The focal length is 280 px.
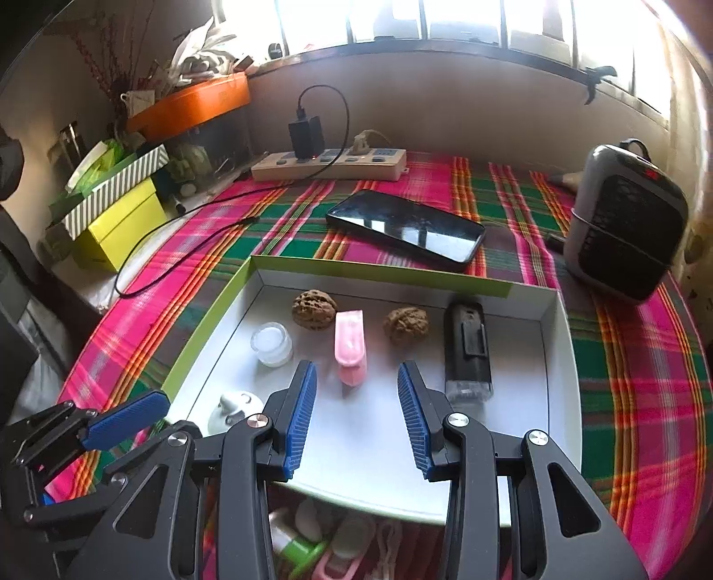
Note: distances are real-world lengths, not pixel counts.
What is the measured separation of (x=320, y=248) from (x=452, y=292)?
13.8 cm

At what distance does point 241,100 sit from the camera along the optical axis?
0.408 meters

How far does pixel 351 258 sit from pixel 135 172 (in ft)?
1.262

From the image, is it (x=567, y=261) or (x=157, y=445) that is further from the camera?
(x=567, y=261)

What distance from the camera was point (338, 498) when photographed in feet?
0.309

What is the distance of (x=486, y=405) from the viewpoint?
14.5 cm

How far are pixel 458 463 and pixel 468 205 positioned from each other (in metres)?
0.302

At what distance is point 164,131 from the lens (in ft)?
1.129

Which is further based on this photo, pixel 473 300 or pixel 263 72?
pixel 263 72

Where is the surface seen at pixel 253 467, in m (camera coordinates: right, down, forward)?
(-0.027, 0.044, 0.059)

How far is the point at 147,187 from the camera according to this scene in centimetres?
33.6

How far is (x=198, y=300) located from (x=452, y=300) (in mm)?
230

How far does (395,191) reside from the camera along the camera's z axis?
0.326 meters

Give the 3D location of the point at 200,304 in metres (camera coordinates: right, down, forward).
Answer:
(-0.149, 0.005, 0.237)

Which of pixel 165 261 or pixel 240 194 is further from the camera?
pixel 240 194

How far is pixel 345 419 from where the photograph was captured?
0.153 m

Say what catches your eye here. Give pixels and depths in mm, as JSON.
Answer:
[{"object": "white box", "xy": [559, 379], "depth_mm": 129}, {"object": "tray", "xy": [559, 357], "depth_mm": 135}, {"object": "pink clip", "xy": [350, 352], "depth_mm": 155}]

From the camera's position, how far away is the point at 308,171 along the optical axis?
0.383 m
